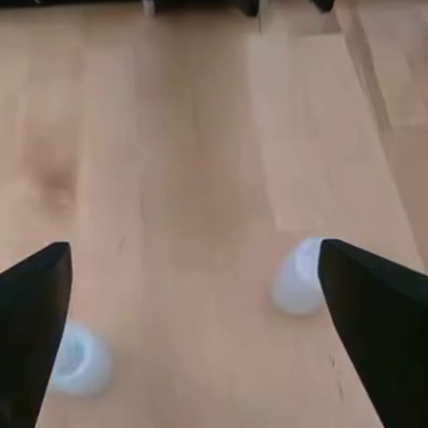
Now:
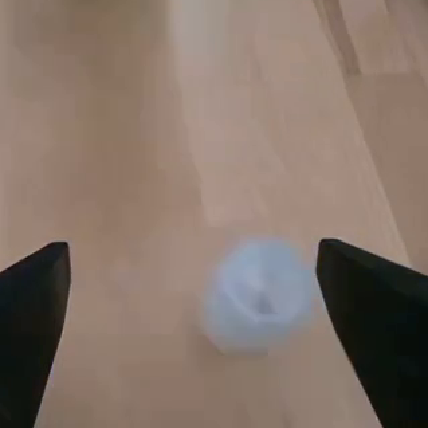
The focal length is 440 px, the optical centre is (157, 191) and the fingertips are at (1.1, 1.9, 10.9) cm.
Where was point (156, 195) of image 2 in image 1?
[239, 207]
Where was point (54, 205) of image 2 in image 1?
[170, 212]
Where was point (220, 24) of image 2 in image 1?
[284, 87]
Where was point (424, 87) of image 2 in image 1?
out of view
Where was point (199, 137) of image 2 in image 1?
[270, 168]
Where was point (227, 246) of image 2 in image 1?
[290, 244]
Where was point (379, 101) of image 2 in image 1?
[404, 147]
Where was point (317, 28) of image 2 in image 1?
[357, 91]
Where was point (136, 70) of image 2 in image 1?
[224, 117]
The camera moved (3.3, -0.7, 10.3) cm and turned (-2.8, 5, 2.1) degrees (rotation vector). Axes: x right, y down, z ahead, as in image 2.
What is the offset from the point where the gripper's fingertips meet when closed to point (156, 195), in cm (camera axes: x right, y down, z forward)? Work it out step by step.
In image 1: (239, 207)
Lens distortion: small
Without the rotation = (239, 207) rotated by (2.8, -5, -2.1) degrees = (200, 183)
Parallax in x = 200 - 156 = 44 px
Pixels from centre = 200 - 157 = 43 px
Depth = (focal length * move right - pixels from centre * move ahead) / parallax = (440 * 3.3 - 43 * 10.3) / 44 = (1452 - 442.9) / 44 = 1009.1 / 44 = 22.9 cm
Right of the camera = (x - centre x) * depth / focal length = (156 - 157) * 22.9 / 440 = -0.1 cm
Down from the camera = (y - centre y) * depth / focal length = (195 - 191) * 22.9 / 440 = 0.2 cm
Offset = (right, down, depth) - fingertips = (-0.1, 0.2, 22.9) - (1.1, 1.9, 10.9) = (-1.2, -1.7, 12.0) cm
Between the fingers? no
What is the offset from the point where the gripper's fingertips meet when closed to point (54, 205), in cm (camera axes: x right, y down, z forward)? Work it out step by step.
In image 1: (170, 212)
Lens distortion: small
Without the rotation = (170, 212) rotated by (2.8, -5, -2.1) degrees = (132, 191)
Parallax in x = 132 - 54 = 78 px
Pixels from centre = 132 - 157 = -25 px
Depth = (focal length * move right - pixels from centre * move ahead) / parallax = (440 * 3.3 - (-25) * 10.3) / 78 = (1452 - (-257.5)) / 78 = 1709.5 / 78 = 21.9 cm
Right of the camera = (x - centre x) * depth / focal length = (54 - 157) * 21.9 / 440 = -5.1 cm
Down from the camera = (y - centre y) * depth / focal length = (205 - 191) * 21.9 / 440 = 0.7 cm
Offset = (right, down, depth) - fingertips = (-5.1, 0.7, 21.9) - (1.1, 1.9, 10.9) = (-6.2, -1.2, 11.0) cm
Between the fingers? no
